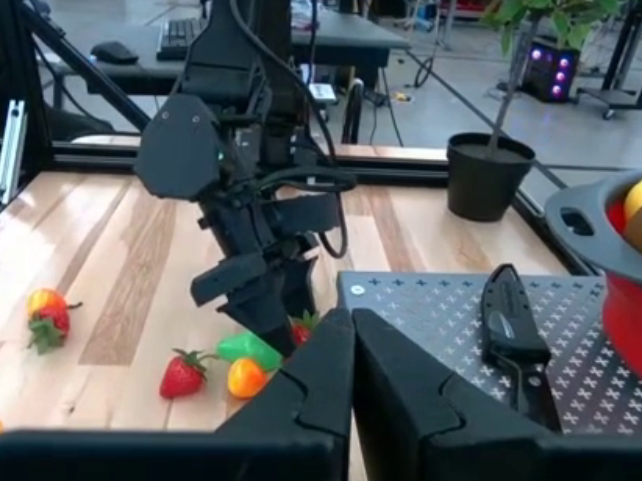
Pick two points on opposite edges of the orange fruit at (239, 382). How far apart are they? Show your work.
Physical size: about 3.2 cm
Opposite edges: (229, 393), (258, 364)
Size in the image = sqrt((258 - 229)^2 + (393 - 364)^2) = 41 px
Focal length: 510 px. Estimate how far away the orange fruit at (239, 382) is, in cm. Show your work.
Depth = focal length * physical size / size in the image = 510 * 3.2 / 41 = 39.8 cm
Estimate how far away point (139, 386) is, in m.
0.423
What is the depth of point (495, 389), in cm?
26.4
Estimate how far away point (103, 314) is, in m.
0.499
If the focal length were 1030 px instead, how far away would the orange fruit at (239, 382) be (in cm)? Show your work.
Depth = focal length * physical size / size in the image = 1030 * 3.2 / 41 = 80.4 cm
